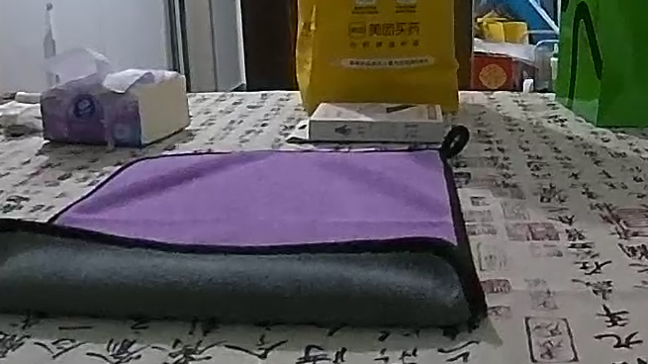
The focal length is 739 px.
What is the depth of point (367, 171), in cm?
58.5
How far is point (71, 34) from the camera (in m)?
3.196
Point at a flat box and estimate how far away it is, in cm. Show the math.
Position in the image: (378, 121)
Endpoints: (305, 122), (450, 126)
Size in pixels = √((450 - 305)² + (126 - 122)²) = 145 px
Actual size ≈ 14.2 cm
Depth = focal length · actual size / size in pixels = 739 · 14.2 / 145 = 72.4 cm
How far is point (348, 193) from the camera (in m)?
0.542
